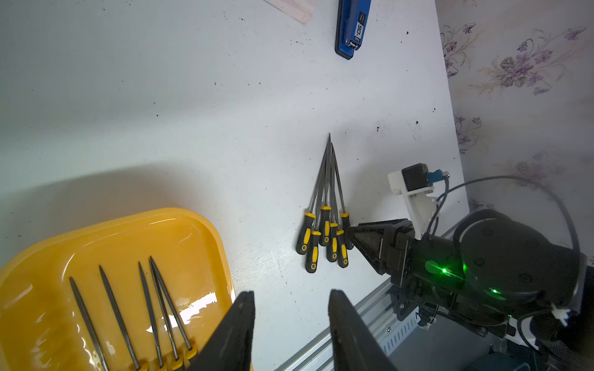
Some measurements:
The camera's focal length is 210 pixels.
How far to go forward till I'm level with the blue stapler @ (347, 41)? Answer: Still 14 in.
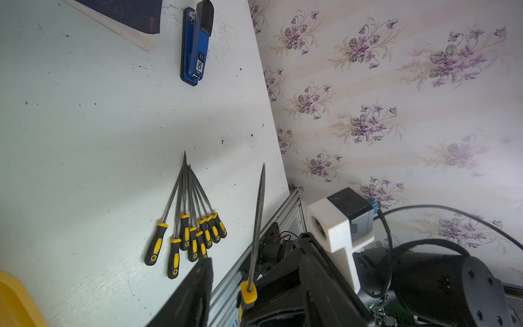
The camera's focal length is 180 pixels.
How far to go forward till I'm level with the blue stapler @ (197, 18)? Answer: Still 15 in.
